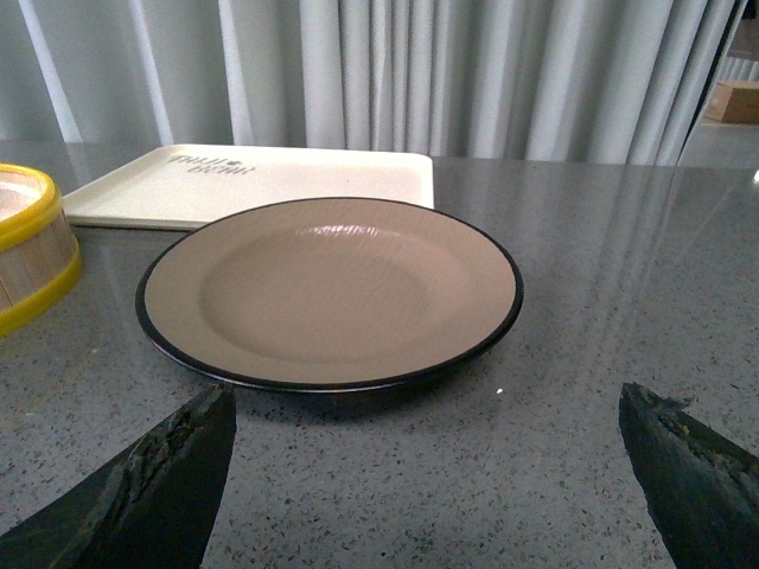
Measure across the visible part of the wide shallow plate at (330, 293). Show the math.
Real size ≈ 21.3 cm
Edges: (136, 295), (522, 295)
Size in the image = 522 - 136 = 386 px
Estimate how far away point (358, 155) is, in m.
0.65
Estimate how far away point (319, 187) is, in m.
0.57
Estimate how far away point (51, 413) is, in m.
0.25
